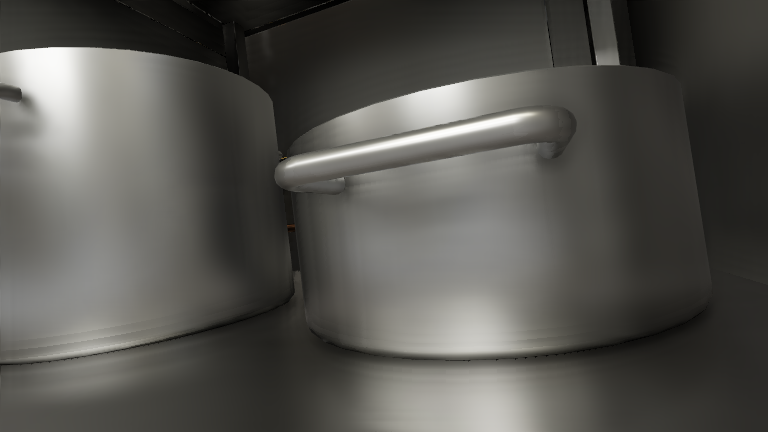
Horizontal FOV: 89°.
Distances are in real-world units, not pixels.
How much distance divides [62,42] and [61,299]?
1.524ft

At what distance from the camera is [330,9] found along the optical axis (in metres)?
0.89

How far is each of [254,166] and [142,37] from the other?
0.50 meters

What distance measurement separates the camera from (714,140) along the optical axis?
1.285ft

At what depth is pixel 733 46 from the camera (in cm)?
33.7

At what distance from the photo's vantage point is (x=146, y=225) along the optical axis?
0.26 meters

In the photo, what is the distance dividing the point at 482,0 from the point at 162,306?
2.583 feet

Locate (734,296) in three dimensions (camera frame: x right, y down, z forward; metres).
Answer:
(0.180, 0.041, 0.200)

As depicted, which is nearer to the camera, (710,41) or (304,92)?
(710,41)

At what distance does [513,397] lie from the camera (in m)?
0.12

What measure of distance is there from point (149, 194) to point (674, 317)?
0.30 meters

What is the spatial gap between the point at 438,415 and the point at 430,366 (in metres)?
0.04

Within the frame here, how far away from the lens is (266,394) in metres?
0.15

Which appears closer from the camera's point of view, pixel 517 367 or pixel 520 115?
pixel 520 115

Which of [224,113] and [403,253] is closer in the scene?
[403,253]

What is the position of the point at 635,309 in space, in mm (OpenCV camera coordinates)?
(97, 36, 150)

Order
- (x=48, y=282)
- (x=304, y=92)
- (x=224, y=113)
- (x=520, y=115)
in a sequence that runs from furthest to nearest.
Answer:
(x=304, y=92), (x=224, y=113), (x=48, y=282), (x=520, y=115)

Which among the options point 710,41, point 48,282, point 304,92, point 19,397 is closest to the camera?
point 19,397

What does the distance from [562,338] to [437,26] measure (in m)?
0.79

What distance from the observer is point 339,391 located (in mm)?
143

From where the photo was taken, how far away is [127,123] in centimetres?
26.2

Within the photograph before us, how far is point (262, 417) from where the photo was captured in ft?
0.42

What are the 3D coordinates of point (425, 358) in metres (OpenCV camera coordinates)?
(0.017, 0.059, 0.161)
